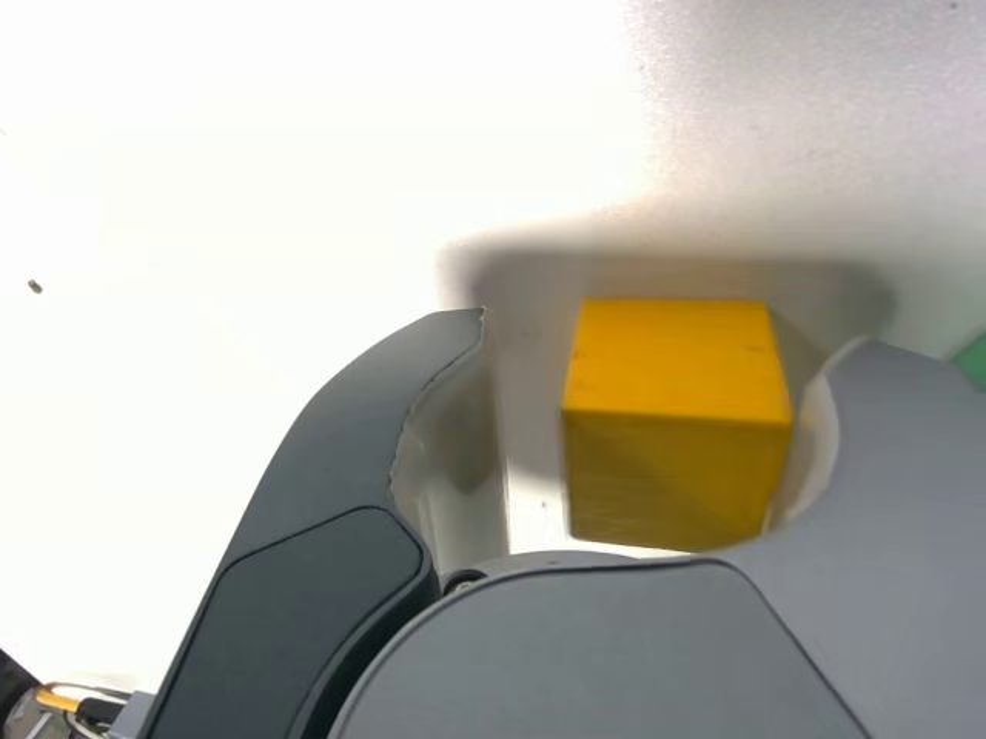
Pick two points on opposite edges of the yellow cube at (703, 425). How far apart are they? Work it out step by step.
Physical span ≈ 3.7 cm
Edge pixels: (564, 425), (791, 425)
Span in the image = 791 − 564 = 227 px
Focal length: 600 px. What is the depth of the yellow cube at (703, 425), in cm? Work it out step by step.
Distance = focal length × physical span / span in the image = 600 × 3.7 / 227 = 9.8 cm
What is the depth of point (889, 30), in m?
0.096
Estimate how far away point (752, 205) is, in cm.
11.8
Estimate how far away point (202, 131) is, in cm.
13.7
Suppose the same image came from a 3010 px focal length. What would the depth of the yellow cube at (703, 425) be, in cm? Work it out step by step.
Distance = focal length × physical span / span in the image = 3010 × 3.7 / 227 = 49.1 cm
